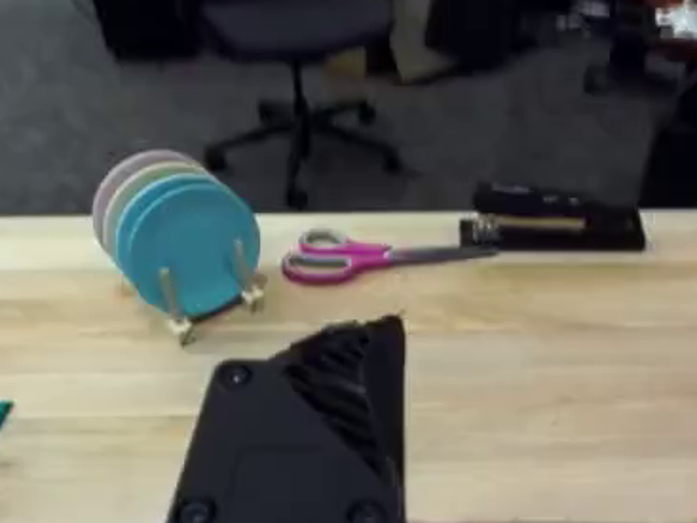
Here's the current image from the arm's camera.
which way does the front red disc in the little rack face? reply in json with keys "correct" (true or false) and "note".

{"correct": false, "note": "the front disc in the rack is blue, not red, and it faces the camera"}

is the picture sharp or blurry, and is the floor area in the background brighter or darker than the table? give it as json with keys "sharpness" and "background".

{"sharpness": "blurry", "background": "darker"}

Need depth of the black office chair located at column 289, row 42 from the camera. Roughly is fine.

about 2.0 m

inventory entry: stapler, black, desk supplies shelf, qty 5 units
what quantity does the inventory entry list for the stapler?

the entry lists 5 units.

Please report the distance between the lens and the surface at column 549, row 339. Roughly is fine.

about 0.6 m

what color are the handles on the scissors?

pink and grey

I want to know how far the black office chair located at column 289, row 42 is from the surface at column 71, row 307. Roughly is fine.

about 1.5 m

